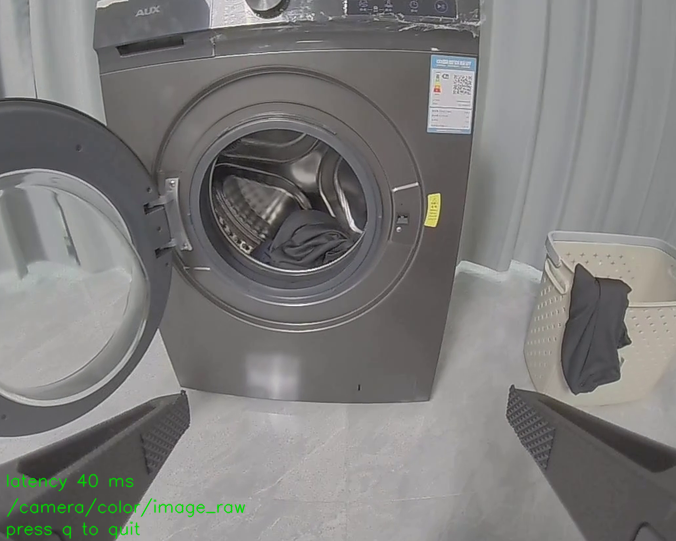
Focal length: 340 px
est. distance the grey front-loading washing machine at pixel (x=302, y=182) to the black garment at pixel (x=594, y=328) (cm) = 71.0
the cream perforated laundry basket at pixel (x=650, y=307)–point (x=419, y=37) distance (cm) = 68.4
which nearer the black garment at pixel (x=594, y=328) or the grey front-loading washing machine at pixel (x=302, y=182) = black garment
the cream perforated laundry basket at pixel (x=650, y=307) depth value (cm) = 54.6
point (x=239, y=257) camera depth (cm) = 66.3
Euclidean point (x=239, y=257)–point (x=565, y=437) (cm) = 64.6
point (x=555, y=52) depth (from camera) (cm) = 85.0
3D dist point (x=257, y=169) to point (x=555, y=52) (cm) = 102.4
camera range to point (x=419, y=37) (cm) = 39.0
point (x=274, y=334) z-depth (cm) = 67.4
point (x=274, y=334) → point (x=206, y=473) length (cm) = 32.7
